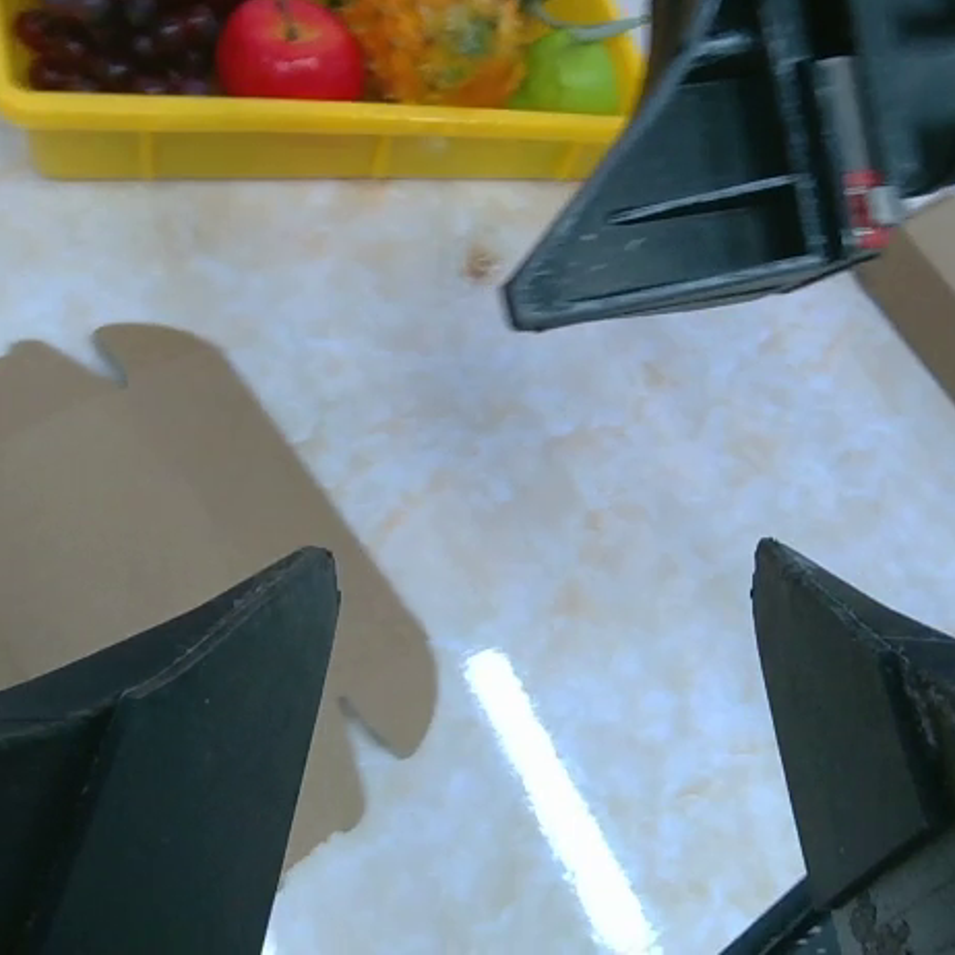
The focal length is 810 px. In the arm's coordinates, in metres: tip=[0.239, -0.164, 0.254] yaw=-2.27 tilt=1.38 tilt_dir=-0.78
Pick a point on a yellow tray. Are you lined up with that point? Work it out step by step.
Yellow tray: pixel (85, 137)
Going straight down, the gripper lands at: (337, 752)
Gap right in the image: about -0.159 m
Gap up in the image: about 0.260 m
Image right, in the arm's axes = (cos(yaw), sin(yaw)) = (cos(-2.27), sin(-2.27)) = (-0.644, -0.765)
Image up, in the arm's axes = (-sin(yaw), cos(yaw)) = (0.765, -0.644)
Move = gap right * image right + gap up * image up = -0.159 * (-0.644, -0.765) + 0.260 * (0.765, -0.644) = (0.301, -0.046) m
Goal = tip + move = (0.239, -0.164) + (0.301, -0.046) = (0.540, -0.210) m
Length of the move = sqrt(0.301^2 + (-0.046)^2) = 0.304 m
Lined up (within 0.02 m)? 0.304 >= 0.02, so no
